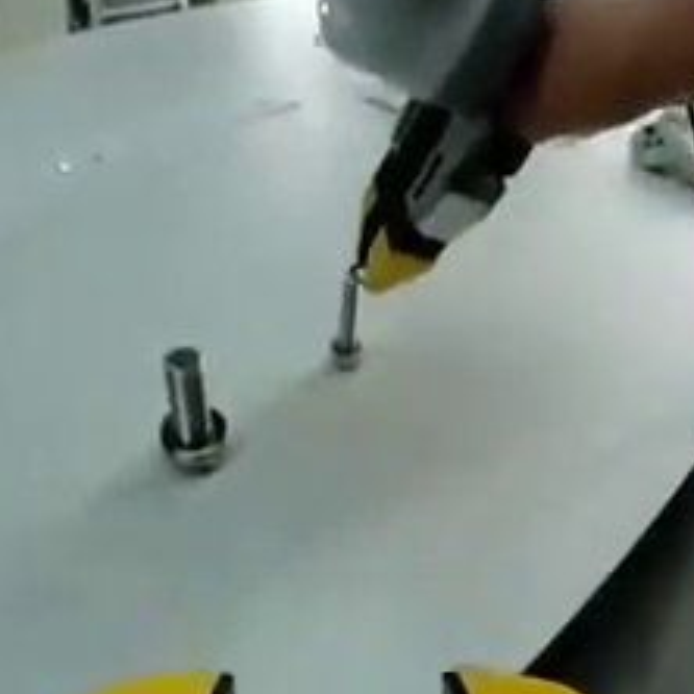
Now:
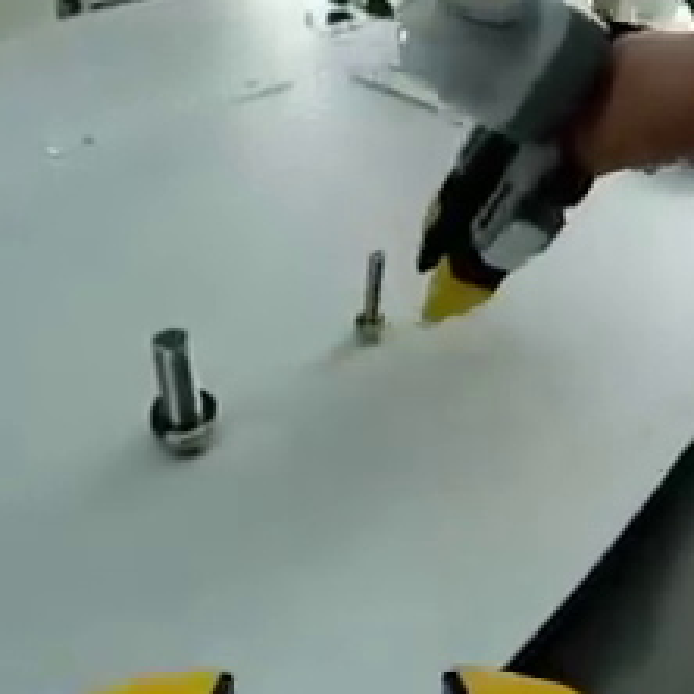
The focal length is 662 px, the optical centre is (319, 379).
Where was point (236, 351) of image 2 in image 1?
[243, 365]
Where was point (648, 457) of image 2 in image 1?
[651, 478]
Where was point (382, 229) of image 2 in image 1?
hidden
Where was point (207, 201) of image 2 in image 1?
[216, 219]
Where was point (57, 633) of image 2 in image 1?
[63, 645]
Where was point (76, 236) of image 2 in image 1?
[85, 251]
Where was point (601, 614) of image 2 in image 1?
[603, 632]
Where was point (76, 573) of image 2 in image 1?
[82, 587]
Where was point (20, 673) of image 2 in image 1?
[25, 685]
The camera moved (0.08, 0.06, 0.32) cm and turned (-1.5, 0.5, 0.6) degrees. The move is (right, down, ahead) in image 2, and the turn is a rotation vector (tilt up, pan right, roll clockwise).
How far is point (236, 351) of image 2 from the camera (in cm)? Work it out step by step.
Match in image 1: (243, 365)
Lens distortion: small
With the camera's turn undone = (243, 365) rotated by (1.5, -0.5, -0.6) degrees = (237, 348)
Parallax in y = 348 − 351 = -3 px, too small to triangulate
Depth ≈ 40.4 cm
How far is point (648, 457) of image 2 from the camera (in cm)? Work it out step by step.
Match in image 1: (651, 478)
Lens distortion: too large to triangulate
Depth ≈ 35.3 cm
